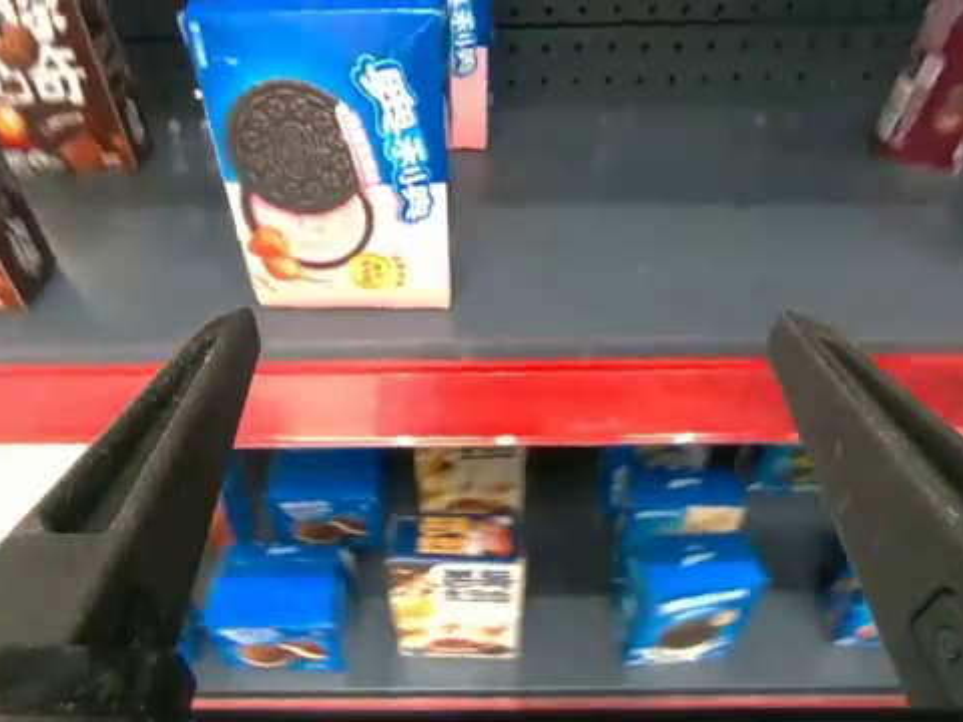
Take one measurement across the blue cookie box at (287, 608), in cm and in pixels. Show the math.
Physical size ≈ 11.8 cm
Edge pixels: (207, 604), (346, 611)
Size in the image = √((346 − 207)² + (611 − 604)²) = 139 px
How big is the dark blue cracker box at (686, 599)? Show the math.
Physical size ≈ 11.3 cm
Edge pixels: (619, 603), (758, 595)
Size in the image = √((758 − 619)² + (603 − 595)²) = 139 px
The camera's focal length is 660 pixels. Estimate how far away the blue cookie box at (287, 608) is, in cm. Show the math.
Distance from the camera = focal length × physical size / size in the image = 660 × 11.8 / 139 = 56.0 cm
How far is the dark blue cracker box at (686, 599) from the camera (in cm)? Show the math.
Distance from the camera = focal length × physical size / size in the image = 660 × 11.3 / 139 = 53.7 cm
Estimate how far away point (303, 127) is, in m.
0.264
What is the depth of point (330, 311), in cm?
32.3
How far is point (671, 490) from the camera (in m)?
0.584
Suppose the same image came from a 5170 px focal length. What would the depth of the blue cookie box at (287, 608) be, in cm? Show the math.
Distance from the camera = focal length × physical size / size in the image = 5170 × 11.8 / 139 = 438.9 cm
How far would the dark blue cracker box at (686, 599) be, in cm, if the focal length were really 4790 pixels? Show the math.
Distance from the camera = focal length × physical size / size in the image = 4790 × 11.3 / 139 = 389.4 cm
